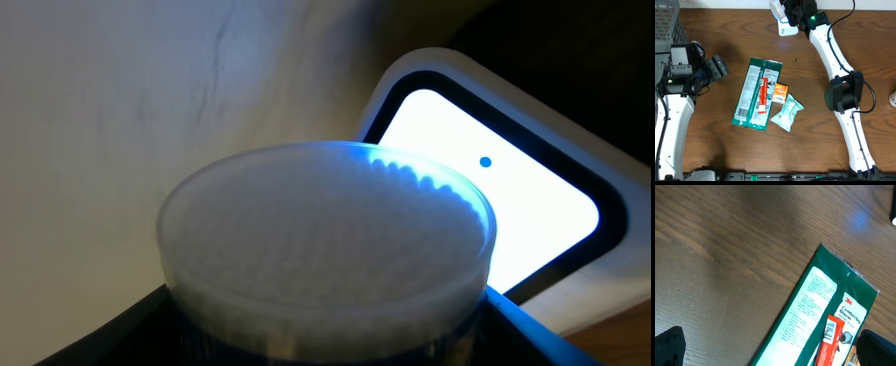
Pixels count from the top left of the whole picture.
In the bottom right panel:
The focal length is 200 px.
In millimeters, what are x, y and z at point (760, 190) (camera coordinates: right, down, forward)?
(-22, -130, 296)

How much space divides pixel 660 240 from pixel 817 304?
9.14 inches

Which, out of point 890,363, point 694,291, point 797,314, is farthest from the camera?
point 797,314

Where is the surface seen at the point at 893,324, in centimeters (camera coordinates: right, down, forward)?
(22.2, 9.2, 37.4)

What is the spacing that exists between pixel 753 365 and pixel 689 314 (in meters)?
0.108

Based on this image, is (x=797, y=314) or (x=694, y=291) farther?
(x=797, y=314)

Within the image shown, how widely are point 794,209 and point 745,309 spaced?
6.86 inches

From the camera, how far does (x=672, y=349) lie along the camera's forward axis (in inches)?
3.30

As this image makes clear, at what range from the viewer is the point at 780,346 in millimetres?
274

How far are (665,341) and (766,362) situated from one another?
210 millimetres

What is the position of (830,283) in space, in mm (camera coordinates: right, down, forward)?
(86, 13, 313)

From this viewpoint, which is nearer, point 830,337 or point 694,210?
point 694,210

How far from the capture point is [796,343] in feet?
0.926

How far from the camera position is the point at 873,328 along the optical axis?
1.170 ft

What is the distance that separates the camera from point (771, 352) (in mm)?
269

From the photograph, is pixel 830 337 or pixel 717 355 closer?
pixel 717 355

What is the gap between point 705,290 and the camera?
0.259 meters

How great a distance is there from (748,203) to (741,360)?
222mm

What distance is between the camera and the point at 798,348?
282 millimetres

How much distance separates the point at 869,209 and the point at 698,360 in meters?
0.384

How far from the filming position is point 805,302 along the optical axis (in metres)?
0.294

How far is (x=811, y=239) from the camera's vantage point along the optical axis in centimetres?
32.2

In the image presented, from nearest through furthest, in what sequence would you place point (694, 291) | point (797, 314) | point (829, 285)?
point (694, 291) → point (797, 314) → point (829, 285)
